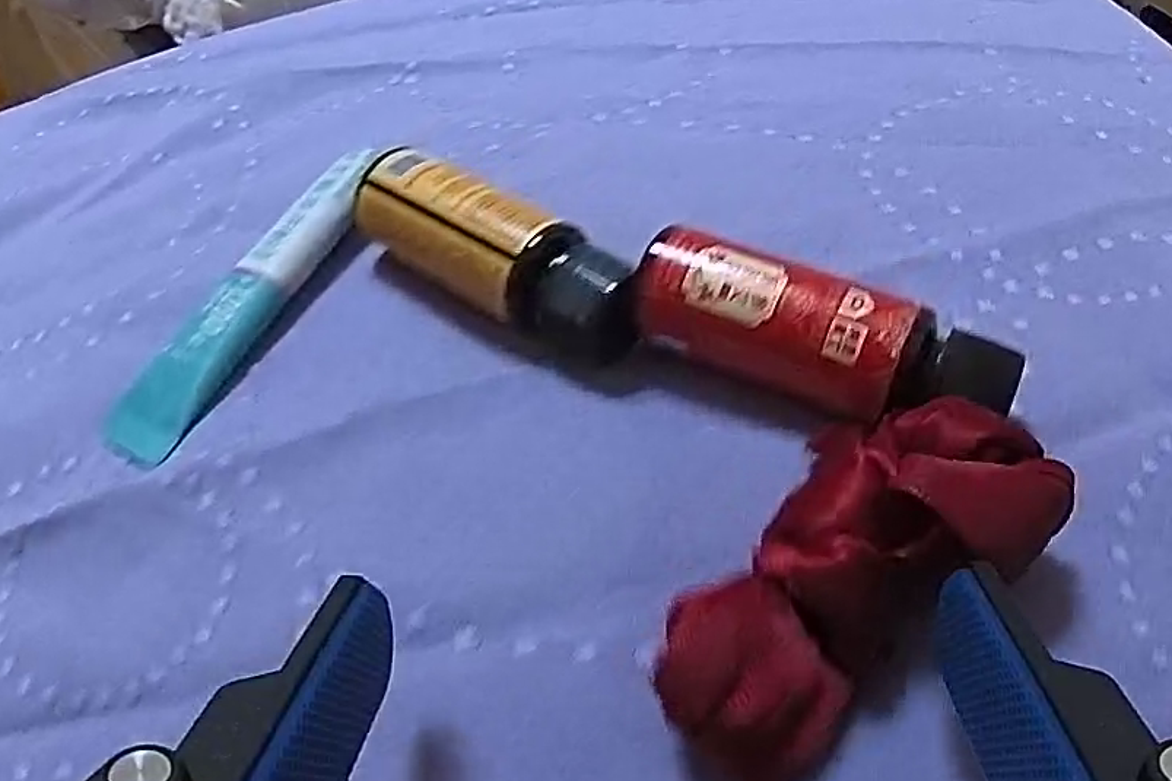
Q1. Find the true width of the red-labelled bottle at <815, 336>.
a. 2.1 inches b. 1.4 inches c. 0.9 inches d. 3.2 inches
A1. c

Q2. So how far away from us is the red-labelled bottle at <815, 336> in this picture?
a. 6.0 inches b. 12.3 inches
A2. a

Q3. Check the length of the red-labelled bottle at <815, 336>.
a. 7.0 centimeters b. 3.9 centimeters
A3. a

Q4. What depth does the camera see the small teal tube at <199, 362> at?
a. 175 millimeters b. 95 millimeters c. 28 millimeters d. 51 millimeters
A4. a

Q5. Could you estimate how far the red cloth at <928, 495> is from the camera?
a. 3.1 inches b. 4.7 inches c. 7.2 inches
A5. b

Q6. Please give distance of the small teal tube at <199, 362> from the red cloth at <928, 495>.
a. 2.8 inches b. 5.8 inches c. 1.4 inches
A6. b

